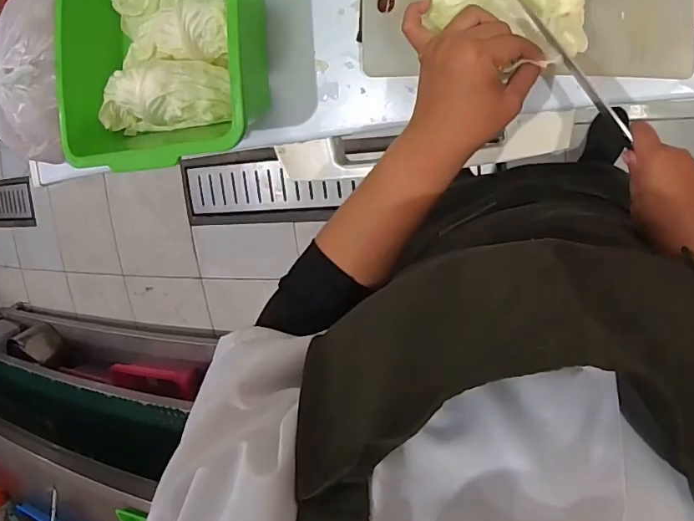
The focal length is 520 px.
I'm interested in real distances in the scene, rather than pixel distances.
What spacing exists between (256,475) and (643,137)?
330mm

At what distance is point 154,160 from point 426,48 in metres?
0.253

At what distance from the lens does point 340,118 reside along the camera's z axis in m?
0.472

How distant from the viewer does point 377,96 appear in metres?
0.451

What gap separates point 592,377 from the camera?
0.658 feet

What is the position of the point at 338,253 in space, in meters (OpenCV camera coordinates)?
(-0.006, -0.005, 0.383)

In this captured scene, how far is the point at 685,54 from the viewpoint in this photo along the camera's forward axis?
1.109 feet

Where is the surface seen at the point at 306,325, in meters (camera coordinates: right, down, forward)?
(-0.032, 0.049, 0.394)

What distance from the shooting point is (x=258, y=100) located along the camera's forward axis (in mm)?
472

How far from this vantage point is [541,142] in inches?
16.85

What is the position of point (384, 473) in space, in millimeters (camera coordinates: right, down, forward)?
(9, 87, 200)

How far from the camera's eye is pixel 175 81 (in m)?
0.447

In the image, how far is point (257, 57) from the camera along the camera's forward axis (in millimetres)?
450

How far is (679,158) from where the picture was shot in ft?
0.961

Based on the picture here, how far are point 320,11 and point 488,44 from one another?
0.637ft
